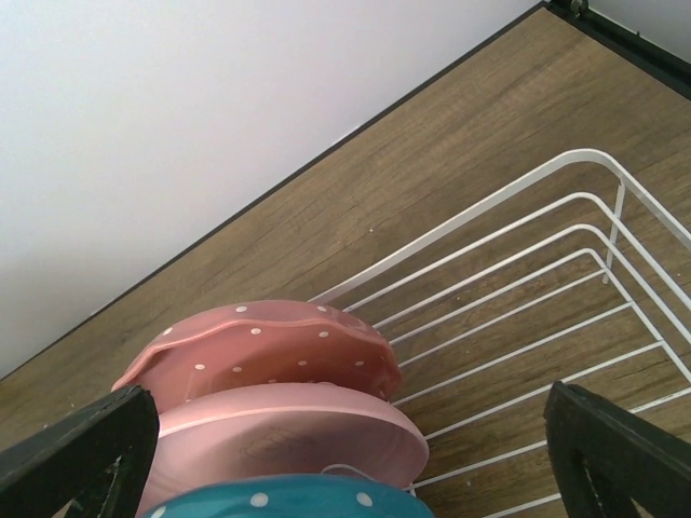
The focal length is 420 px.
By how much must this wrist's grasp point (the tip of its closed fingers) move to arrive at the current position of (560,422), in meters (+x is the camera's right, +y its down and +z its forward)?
(0.044, 0.000, -0.008)

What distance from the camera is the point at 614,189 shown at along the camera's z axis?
0.348 metres

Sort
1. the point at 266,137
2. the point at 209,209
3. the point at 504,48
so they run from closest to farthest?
the point at 504,48 < the point at 266,137 < the point at 209,209

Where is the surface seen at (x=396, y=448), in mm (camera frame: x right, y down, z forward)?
(32, 114, 251)

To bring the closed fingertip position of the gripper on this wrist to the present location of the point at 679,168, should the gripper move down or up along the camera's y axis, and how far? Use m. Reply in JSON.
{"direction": "up", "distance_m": 0.105}

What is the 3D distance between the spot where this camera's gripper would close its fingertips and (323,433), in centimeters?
16.5

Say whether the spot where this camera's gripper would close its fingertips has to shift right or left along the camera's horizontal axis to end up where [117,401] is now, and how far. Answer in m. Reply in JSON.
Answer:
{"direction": "left", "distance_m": 0.046}

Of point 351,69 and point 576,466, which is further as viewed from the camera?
point 351,69

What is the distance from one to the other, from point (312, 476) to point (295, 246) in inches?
14.20

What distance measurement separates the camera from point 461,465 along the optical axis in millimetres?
310

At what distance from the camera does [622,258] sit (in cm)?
29.8

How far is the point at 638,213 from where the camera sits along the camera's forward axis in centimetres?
32.9

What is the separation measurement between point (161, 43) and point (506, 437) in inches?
20.49

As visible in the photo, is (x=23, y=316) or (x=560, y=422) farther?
(x=23, y=316)

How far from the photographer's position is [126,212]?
0.622 meters

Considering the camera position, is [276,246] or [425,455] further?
[276,246]

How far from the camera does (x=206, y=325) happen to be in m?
0.232

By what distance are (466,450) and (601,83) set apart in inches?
14.33

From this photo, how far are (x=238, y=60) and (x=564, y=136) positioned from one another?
373 mm

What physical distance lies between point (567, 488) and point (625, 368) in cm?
25.0

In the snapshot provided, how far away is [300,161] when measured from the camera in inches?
24.88

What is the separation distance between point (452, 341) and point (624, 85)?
0.290 m

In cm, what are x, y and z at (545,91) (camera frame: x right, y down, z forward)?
(21.3, -17.6, 43.8)

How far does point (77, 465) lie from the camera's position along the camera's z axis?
0.069 meters

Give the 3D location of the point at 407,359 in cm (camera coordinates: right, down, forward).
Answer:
(5.7, 9.0, 37.4)

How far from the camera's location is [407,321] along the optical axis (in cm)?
39.3

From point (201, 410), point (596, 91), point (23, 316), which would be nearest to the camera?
point (201, 410)
